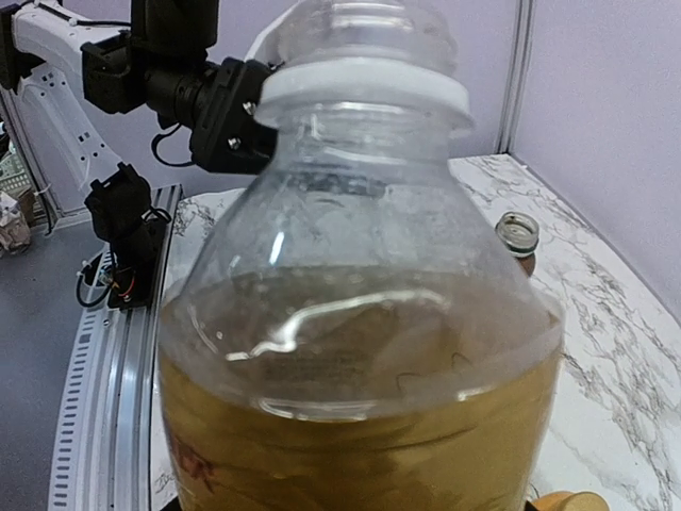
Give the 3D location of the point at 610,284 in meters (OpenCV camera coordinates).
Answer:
(0.418, 0.048, 0.439)

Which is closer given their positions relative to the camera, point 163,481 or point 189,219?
point 163,481

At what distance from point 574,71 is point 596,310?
440 mm

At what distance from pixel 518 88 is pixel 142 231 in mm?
790

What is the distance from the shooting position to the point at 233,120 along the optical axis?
0.19m

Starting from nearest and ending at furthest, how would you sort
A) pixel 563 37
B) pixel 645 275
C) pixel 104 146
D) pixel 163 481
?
1. pixel 163 481
2. pixel 104 146
3. pixel 645 275
4. pixel 563 37

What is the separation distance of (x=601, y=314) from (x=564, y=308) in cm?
6.1

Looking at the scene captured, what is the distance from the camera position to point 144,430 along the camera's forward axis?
31.8 cm

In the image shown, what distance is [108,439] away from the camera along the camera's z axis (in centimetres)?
30.7

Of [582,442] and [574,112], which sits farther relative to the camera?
[574,112]

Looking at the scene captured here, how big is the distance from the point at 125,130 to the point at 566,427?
0.81 meters

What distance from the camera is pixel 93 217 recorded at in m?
0.42

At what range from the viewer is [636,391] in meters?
0.31

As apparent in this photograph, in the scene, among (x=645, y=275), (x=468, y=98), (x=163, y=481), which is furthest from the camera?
(x=468, y=98)

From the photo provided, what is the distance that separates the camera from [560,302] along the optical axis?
0.42 m

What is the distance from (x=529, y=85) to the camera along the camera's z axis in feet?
2.16

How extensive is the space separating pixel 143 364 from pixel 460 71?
75.8cm

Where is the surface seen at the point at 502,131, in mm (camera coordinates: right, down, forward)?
(402, -284, 766)

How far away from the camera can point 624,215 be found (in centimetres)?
48.8

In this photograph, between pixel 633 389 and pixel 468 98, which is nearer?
pixel 633 389

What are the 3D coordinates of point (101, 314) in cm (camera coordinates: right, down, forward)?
(-32.1, 8.6, 43.9)

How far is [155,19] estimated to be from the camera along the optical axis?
203mm

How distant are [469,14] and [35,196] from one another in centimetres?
98.3
